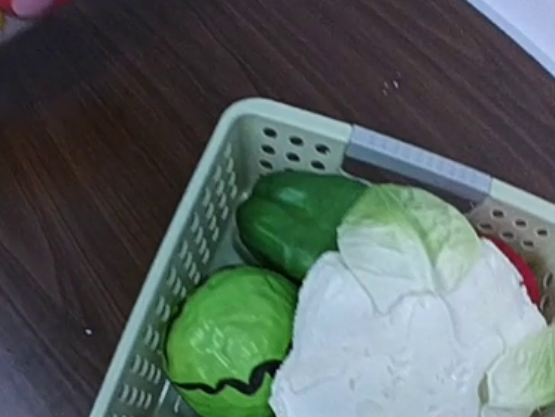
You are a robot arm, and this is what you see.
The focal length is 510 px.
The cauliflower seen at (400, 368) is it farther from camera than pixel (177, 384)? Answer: no
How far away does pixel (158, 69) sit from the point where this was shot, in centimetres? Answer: 37.2 centimetres
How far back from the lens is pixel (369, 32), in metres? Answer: 0.402 metres
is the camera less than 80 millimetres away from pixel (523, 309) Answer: no
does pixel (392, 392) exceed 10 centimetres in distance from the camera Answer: yes
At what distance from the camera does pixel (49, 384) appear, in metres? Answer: 0.270 metres
